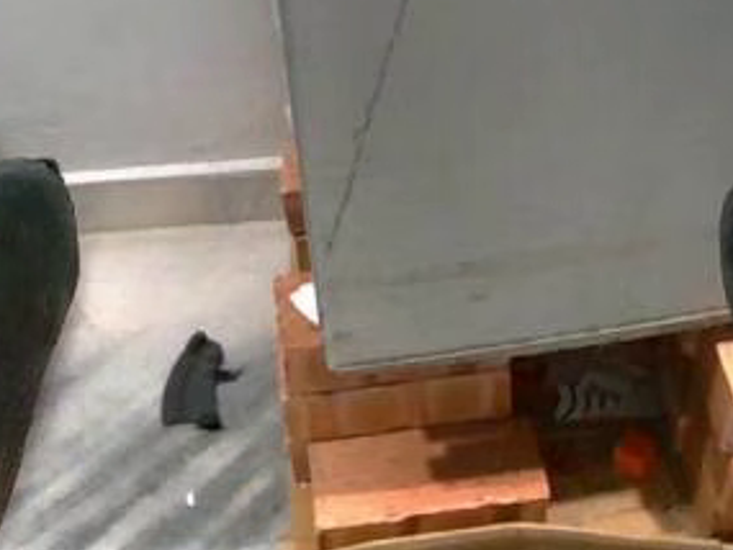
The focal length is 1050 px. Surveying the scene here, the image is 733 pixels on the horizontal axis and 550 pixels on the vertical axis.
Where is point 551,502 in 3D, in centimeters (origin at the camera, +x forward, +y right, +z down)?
(99.1, 16.9, 20.6)

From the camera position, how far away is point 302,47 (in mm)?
646

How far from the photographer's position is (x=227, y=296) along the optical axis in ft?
4.03

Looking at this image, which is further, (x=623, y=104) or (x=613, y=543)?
(x=613, y=543)

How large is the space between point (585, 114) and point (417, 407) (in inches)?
14.33

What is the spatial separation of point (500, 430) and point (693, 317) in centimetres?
22.0

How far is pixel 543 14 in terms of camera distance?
2.134ft

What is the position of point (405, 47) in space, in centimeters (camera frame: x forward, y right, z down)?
(65.4, 2.4, -14.6)

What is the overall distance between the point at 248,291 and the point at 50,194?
1139 millimetres

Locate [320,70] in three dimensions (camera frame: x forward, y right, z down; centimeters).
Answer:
(65.9, -3.0, -13.2)

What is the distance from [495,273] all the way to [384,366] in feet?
0.39

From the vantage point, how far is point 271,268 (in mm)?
1261

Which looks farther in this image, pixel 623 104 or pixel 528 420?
pixel 528 420

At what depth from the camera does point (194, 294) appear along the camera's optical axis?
1.24 metres

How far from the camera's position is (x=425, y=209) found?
747mm

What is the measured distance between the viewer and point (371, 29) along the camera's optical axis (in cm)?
64.3

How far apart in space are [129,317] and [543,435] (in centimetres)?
48.9

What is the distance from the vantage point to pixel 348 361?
0.84 metres

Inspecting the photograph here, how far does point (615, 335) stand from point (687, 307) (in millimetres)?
61

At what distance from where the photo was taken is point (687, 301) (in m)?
0.84
